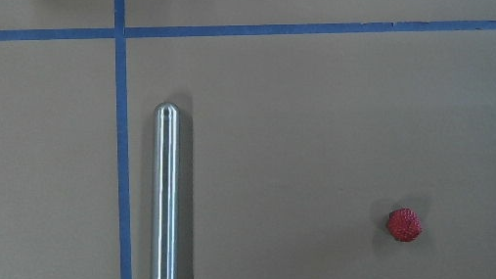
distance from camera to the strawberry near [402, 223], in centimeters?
42 cm
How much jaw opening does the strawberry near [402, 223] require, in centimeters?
3 cm
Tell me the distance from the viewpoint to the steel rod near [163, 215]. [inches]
16 in
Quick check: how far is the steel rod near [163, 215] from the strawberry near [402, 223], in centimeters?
22 cm
